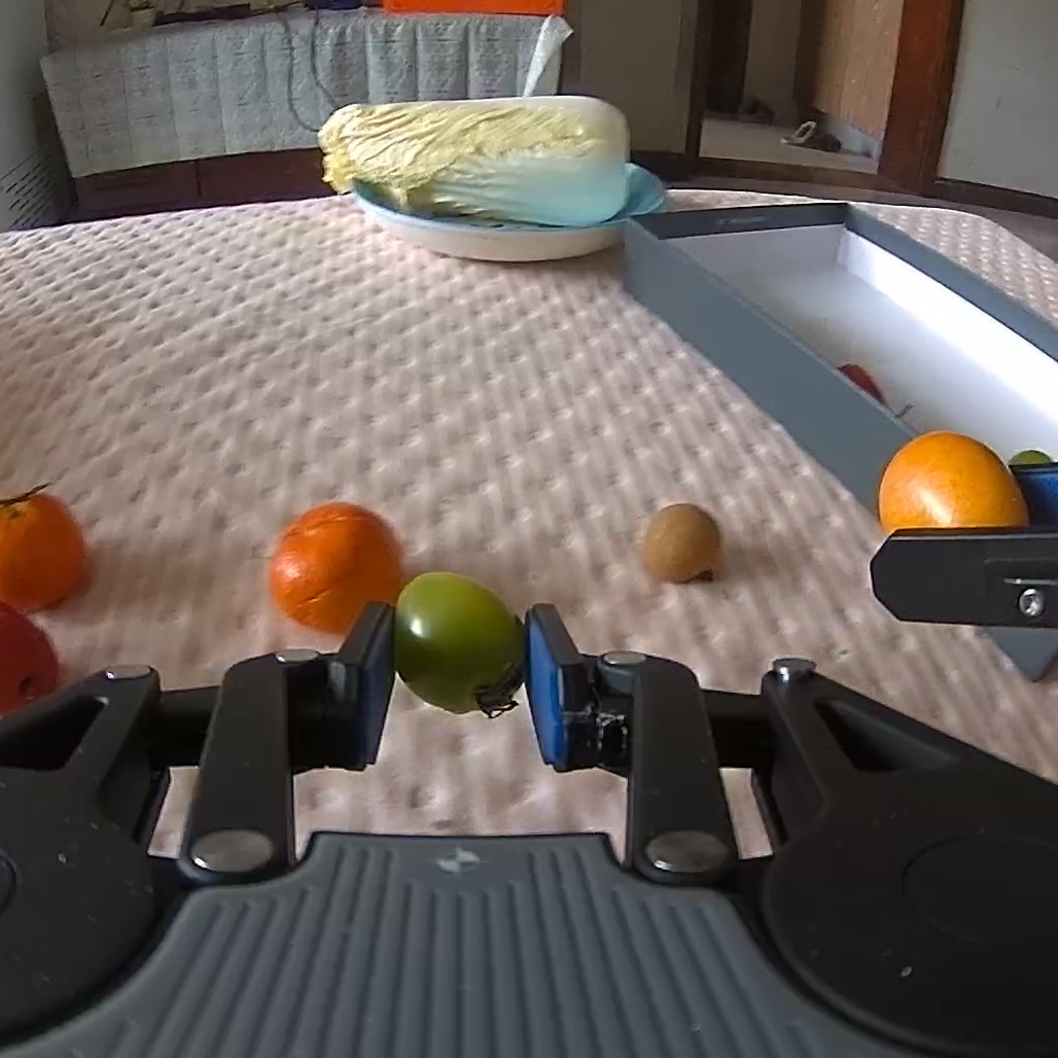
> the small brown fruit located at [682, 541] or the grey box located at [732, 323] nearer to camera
small brown fruit
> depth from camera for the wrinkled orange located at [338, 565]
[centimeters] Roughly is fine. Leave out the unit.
21
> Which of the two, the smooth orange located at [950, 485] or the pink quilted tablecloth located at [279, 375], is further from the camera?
pink quilted tablecloth
